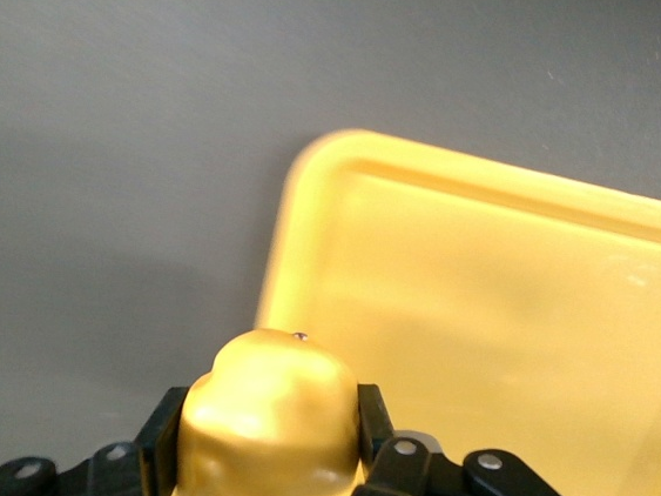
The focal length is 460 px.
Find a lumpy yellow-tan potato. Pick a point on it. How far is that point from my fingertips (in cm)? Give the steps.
Where the fingertips would meet: at (274, 427), depth ≈ 16.4 cm
Lumpy yellow-tan potato: at (270, 421), depth ≈ 12.6 cm
Forward = object depth - fingertip depth = 12.6 - 16.4 = -3.8 cm
Right of the fingertips ≈ 0.1 cm
Down from the fingertips ≈ -1.6 cm
Distance = √(forward² + right² + down²) = √((-3.8)² + 0.1² + (-1.6)²) = 4.1 cm
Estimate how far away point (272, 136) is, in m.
0.26
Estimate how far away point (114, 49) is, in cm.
25.4
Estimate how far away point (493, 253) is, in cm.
26.9
